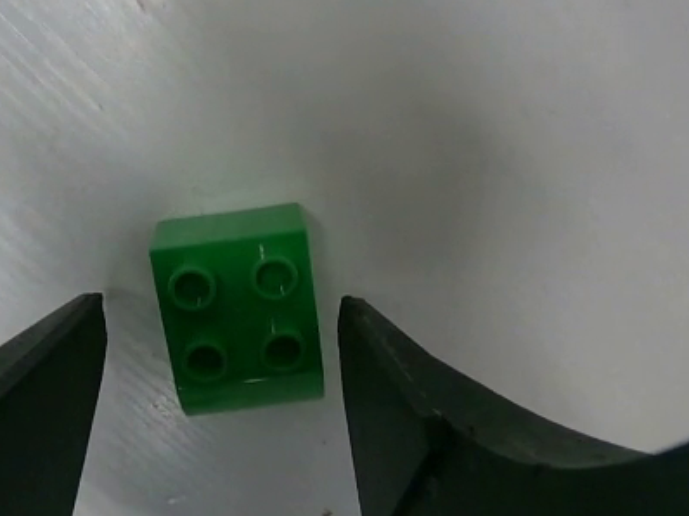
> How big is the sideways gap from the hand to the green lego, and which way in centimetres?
0.3 cm to the right
